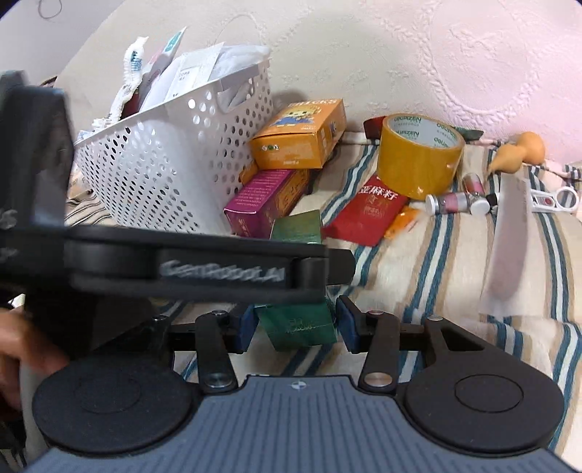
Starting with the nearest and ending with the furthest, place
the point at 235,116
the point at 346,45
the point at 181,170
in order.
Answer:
the point at 181,170, the point at 235,116, the point at 346,45

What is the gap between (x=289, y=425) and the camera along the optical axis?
44 millimetres

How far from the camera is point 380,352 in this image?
7.0 cm

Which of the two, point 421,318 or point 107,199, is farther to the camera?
point 107,199

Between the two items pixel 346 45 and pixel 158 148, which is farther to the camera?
pixel 346 45

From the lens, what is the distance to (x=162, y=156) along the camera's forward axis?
0.688 ft

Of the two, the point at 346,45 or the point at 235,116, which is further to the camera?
the point at 346,45

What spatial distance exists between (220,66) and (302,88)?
0.163 metres

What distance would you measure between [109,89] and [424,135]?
2.847 feet

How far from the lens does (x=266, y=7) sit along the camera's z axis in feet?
1.018

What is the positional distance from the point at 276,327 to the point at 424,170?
200 mm

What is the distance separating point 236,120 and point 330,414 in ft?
0.880

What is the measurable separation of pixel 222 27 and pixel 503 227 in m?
0.519

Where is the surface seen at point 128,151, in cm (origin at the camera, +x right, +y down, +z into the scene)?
(-16.8, -8.7, 21.7)

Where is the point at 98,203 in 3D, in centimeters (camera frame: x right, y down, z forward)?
(-40.6, -7.3, 43.2)

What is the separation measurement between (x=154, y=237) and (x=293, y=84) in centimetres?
38.1

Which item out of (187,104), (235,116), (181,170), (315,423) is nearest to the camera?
(315,423)

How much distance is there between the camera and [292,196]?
0.299 m

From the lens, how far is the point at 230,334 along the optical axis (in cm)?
9.3

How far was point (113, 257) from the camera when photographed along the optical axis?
0.197 feet

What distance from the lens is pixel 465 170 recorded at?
267 millimetres

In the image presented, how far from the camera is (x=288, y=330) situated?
0.144 meters

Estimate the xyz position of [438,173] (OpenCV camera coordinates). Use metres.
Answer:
(0.135, -0.065, 0.235)
